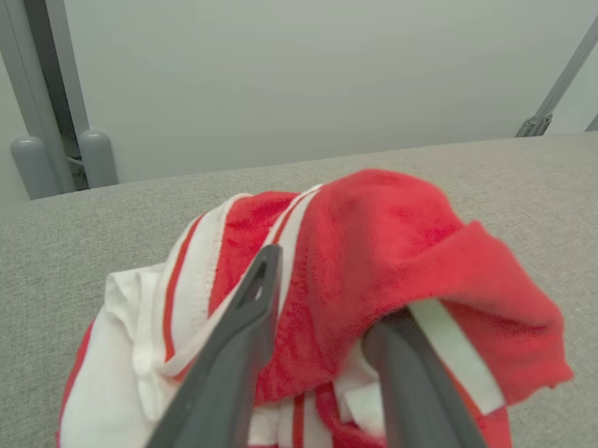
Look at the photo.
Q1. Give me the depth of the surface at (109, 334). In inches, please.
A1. 5.2 inches

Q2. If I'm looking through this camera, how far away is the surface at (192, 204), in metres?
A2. 0.280 metres

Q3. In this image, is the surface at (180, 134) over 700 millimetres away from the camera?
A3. no

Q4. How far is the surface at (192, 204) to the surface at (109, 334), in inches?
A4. 6.2 inches

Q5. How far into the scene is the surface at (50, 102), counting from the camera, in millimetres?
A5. 483 millimetres

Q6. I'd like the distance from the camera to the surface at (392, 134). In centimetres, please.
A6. 78.4 centimetres

